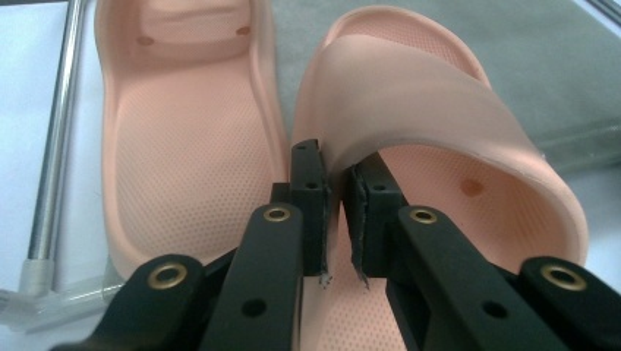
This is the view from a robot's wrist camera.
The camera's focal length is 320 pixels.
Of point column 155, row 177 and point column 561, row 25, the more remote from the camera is point column 561, row 25.
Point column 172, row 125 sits 0.153 m from the camera.
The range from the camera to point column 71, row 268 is 0.149 m.
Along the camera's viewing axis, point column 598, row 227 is 0.184 m out.
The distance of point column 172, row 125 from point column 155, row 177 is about 0.031 m.
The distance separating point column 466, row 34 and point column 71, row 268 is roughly 0.319 m.
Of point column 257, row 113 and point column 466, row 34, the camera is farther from point column 466, row 34.
